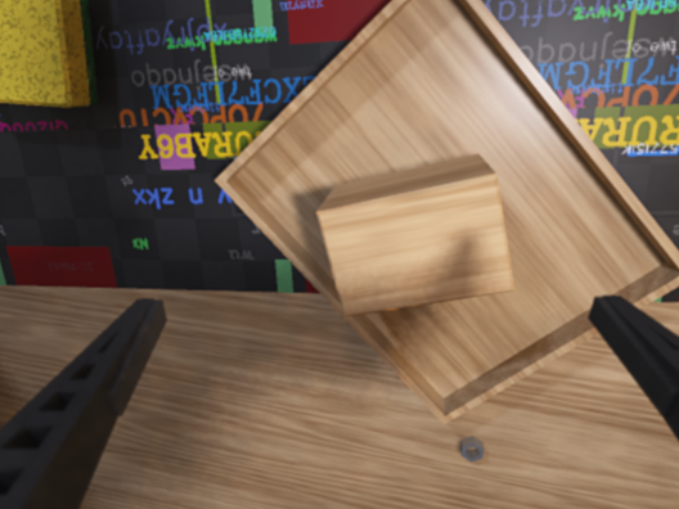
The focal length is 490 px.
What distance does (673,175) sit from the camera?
23.9cm

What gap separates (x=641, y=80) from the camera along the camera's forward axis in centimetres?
22.8

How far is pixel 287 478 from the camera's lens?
0.34 meters

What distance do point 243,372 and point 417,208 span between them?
0.18 m

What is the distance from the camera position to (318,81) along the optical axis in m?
0.23

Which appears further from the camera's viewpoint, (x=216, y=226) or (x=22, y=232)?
(x=22, y=232)

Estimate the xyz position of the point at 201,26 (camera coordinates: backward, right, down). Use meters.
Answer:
(-0.246, -0.071, -0.117)

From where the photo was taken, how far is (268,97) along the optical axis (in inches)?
9.96

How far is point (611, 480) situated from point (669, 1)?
262 mm

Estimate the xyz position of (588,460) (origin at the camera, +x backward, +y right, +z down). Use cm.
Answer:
(-29.9, 15.0, 12.4)

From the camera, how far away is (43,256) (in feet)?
1.00

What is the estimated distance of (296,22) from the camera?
9.41 inches

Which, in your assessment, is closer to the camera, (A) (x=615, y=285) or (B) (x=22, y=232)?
(A) (x=615, y=285)

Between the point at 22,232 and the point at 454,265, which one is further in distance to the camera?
the point at 22,232

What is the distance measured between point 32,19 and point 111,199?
3.90 inches

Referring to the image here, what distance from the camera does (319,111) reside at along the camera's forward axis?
0.25m

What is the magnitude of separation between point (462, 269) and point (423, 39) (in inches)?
4.39
